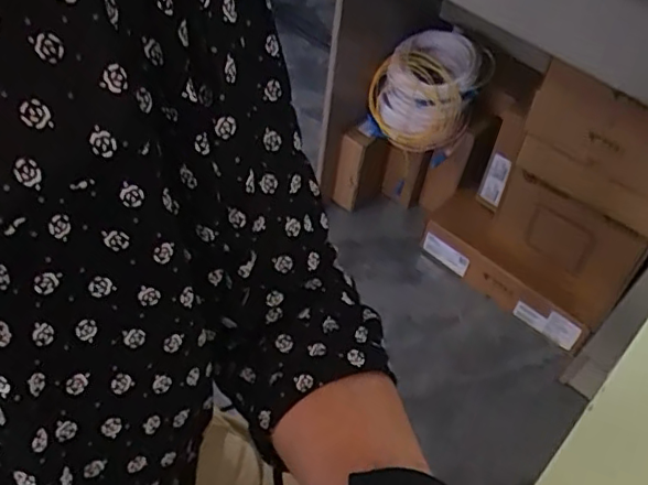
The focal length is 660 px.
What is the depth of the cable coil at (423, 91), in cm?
130.0
